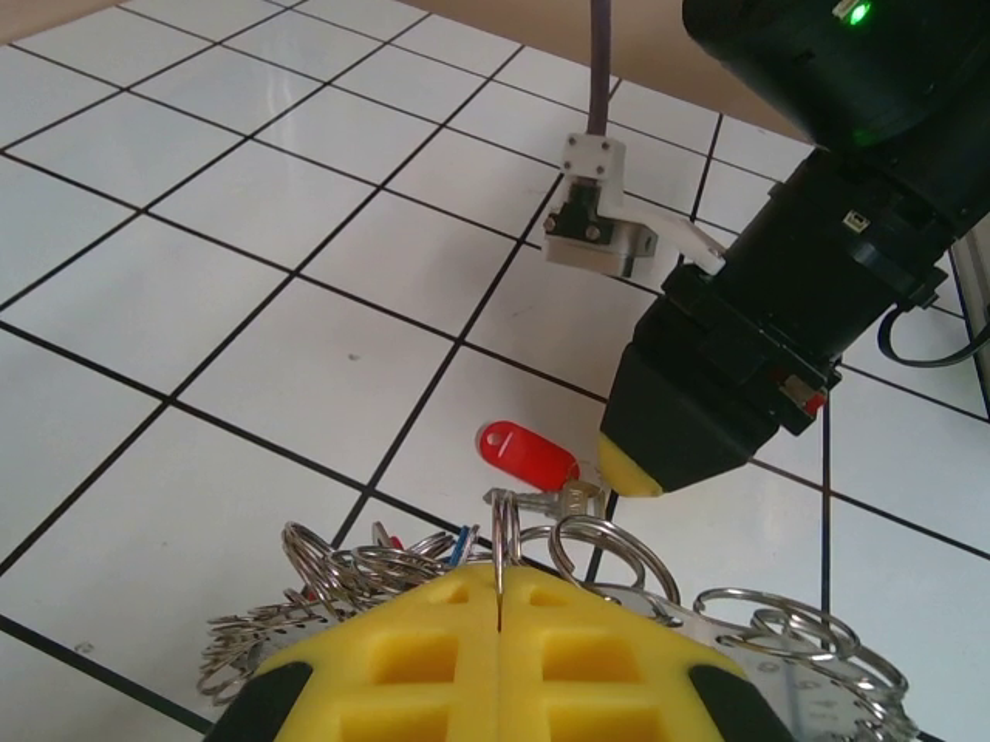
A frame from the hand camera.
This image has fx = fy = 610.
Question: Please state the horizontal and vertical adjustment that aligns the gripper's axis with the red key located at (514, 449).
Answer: Move the gripper 0.3 in to the right and 3.3 in down.

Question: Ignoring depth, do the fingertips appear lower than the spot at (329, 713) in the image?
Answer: No.

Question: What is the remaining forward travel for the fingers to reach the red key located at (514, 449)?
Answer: About 6.6 in, forward only.

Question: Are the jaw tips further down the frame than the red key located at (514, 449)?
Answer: Yes.

